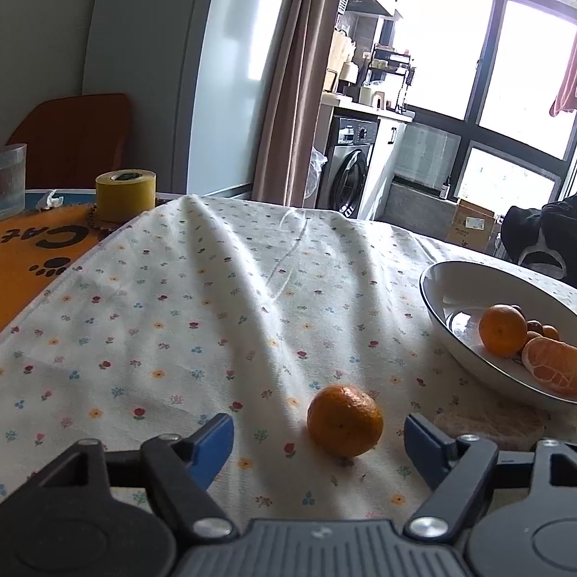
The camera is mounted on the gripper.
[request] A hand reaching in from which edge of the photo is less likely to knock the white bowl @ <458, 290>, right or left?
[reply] Left.
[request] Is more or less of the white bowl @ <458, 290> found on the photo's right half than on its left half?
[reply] More.
